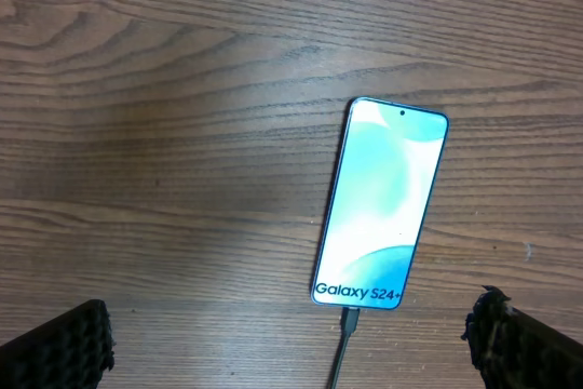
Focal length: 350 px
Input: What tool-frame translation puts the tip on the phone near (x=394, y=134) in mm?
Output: 80 millimetres right, 2 millimetres up and 170 millimetres forward
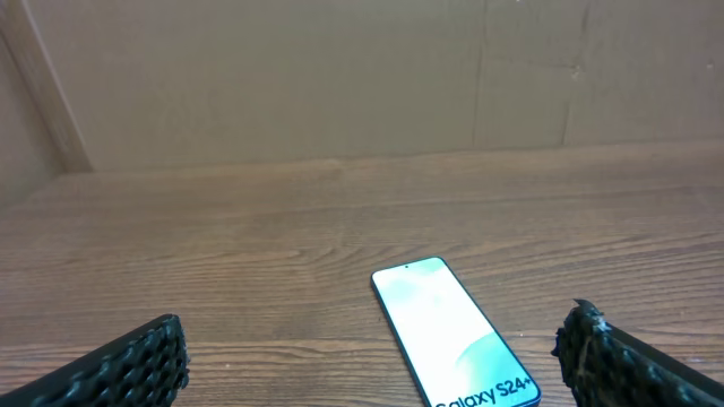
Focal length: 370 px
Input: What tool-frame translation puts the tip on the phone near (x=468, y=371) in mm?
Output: 75 millimetres right, 146 millimetres down and 108 millimetres forward
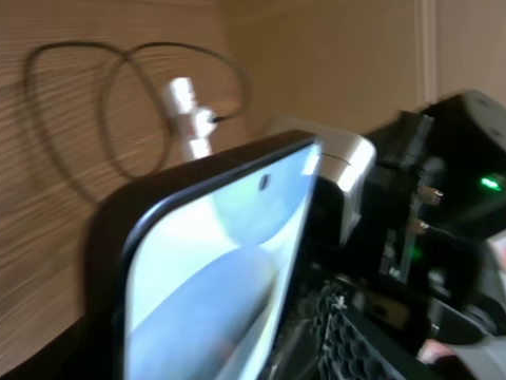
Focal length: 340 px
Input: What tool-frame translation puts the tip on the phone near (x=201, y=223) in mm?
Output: 1 millimetre left, 44 millimetres up and 24 millimetres back
